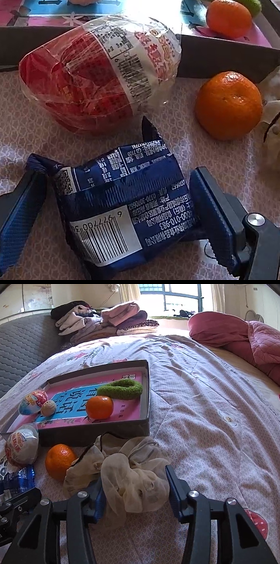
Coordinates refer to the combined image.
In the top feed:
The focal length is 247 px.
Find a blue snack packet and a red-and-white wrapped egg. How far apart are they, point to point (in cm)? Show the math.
Blue snack packet: pixel (124, 211), depth ≈ 9.0 cm
Red-and-white wrapped egg: pixel (100, 78), depth ≈ 9.7 cm
Gap in the image plane ≈ 5.3 cm
Depth gap = 9.7 − 9.0 = 0.7 cm
Distance = √(gap in the image plane² + depth gap²) = √(5.3² + 0.7²) = 5.3 cm
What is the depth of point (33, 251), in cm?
9.5
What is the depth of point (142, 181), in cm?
9.4
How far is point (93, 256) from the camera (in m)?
0.08
